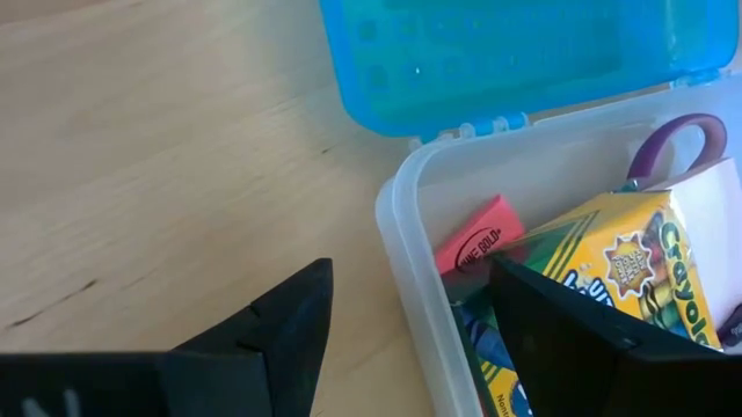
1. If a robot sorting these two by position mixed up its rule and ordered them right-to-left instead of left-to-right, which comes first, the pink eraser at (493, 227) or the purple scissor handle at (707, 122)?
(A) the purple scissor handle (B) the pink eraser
A
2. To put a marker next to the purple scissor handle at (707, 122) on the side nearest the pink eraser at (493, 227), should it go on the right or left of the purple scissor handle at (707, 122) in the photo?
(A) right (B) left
B
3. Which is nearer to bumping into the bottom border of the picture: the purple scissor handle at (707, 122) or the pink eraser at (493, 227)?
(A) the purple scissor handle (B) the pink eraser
B
